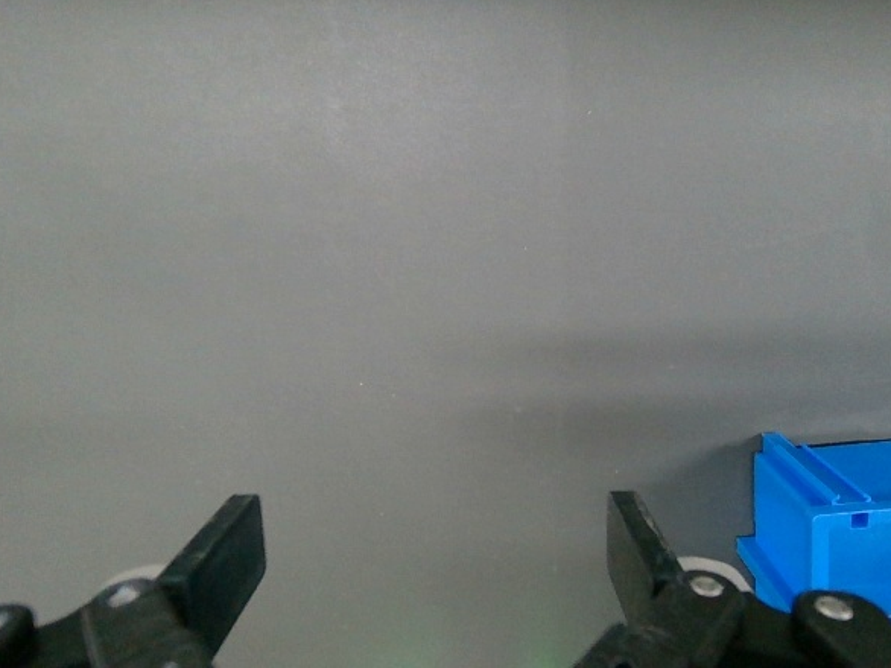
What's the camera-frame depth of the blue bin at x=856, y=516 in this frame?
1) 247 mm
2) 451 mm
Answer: 2
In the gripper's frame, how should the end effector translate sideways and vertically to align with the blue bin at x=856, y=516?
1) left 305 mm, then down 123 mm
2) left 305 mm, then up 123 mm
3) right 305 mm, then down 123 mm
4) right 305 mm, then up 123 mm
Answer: 3
